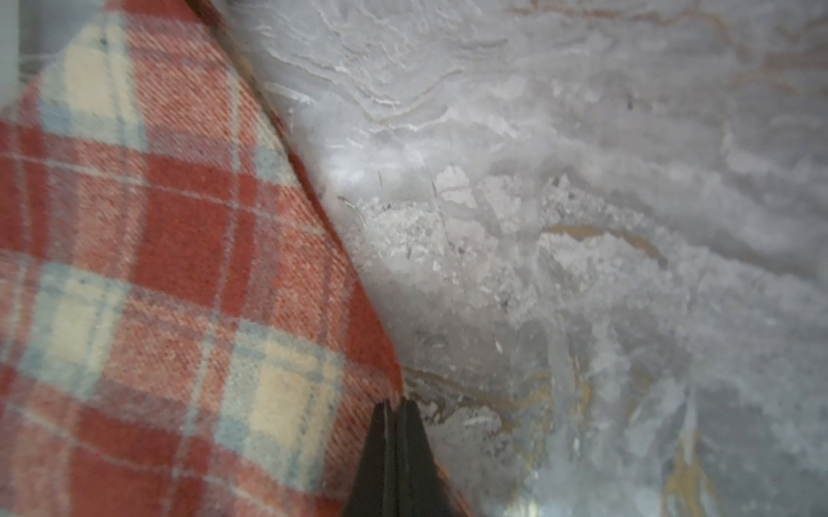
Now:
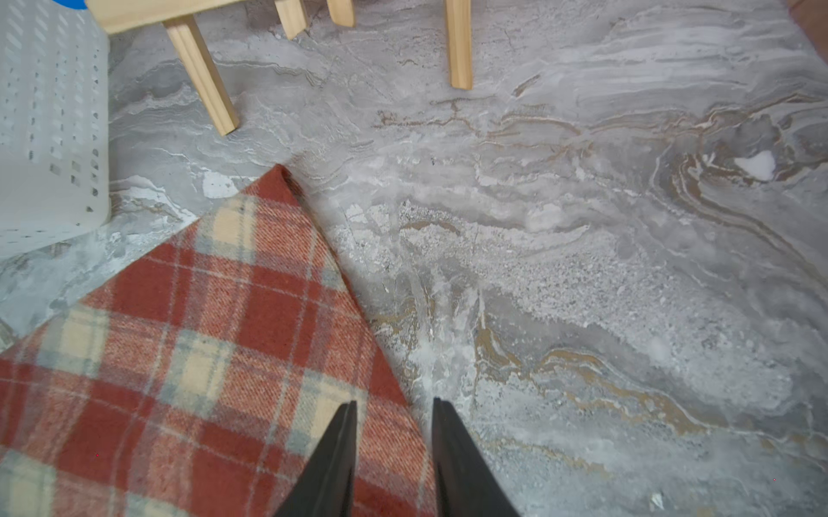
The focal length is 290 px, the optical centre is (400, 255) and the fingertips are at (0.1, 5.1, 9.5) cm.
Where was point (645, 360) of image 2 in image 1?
out of view
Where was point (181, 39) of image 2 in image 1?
out of view
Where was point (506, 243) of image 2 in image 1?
[766, 303]
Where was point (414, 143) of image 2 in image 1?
[594, 58]
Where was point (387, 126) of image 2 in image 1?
[540, 11]
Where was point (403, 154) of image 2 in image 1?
[566, 77]
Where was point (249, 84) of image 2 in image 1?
out of view
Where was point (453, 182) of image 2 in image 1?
[669, 155]
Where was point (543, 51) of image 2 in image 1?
out of view
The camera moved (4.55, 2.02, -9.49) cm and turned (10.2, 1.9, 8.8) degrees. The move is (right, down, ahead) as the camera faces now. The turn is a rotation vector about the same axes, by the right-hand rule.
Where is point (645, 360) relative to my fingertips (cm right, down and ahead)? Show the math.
In image 1: out of view, so can't triangulate
Estimated depth ≈ 16.4 cm
Right of the camera ≈ 13.9 cm
Down from the camera ≈ 5.6 cm
From the fingertips = (right, down, depth) - fingertips = (13.9, 5.6, 16.4) - (0.1, 5.1, 9.5) = (13.8, 0.5, 6.9) cm
Between the fingers? no
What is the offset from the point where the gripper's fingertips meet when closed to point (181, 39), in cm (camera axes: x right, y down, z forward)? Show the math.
In image 1: out of view, so can't triangulate
Estimated depth ≈ 17.8 cm
Right of the camera ≈ -13.5 cm
Down from the camera ≈ -12.4 cm
From the fingertips = (right, down, depth) - fingertips = (-13.5, -12.4, 17.8) - (0.1, 5.1, 9.5) = (-13.6, -17.5, 8.3) cm
Between the fingers? no
